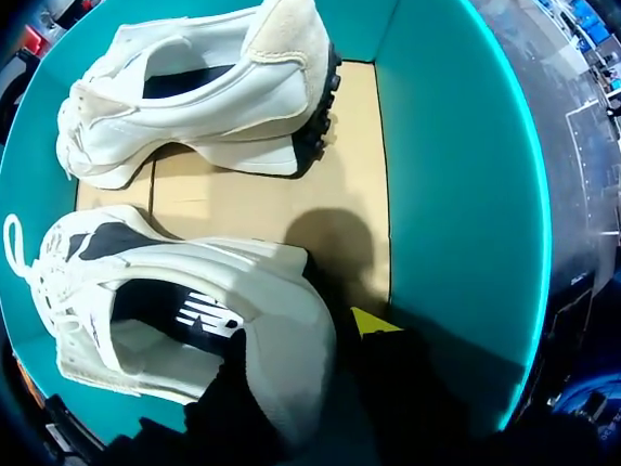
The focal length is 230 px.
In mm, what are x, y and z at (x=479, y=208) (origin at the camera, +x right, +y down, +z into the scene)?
(66, -9, 72)

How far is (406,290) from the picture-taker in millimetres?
143

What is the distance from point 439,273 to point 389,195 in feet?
0.276

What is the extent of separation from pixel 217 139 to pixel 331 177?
9.0 cm

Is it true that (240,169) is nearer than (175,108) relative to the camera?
No

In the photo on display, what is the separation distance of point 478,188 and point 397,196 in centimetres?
8.5

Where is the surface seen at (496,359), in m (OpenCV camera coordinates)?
(0.067, 0.047, 0.054)

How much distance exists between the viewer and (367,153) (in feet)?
0.574

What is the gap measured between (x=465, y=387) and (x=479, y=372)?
0.014 metres

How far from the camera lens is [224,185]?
173 millimetres

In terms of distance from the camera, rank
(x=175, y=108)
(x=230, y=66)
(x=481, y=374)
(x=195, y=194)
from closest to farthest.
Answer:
1. (x=481, y=374)
2. (x=175, y=108)
3. (x=230, y=66)
4. (x=195, y=194)

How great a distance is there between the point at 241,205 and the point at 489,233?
0.162 meters

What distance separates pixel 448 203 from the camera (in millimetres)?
94

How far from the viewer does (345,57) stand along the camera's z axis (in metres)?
0.171

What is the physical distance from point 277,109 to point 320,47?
1.47 inches

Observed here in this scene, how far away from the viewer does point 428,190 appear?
11.3cm

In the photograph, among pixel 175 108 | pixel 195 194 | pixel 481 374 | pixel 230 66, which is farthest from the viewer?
pixel 195 194

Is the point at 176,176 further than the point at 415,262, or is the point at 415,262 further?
the point at 176,176

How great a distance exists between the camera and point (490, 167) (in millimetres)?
63

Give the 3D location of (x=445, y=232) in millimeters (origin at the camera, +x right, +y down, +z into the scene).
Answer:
(66, 0, 98)

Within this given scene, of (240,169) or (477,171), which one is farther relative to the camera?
(240,169)

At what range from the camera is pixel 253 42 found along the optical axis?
0.063m

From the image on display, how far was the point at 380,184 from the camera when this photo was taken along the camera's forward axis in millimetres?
175
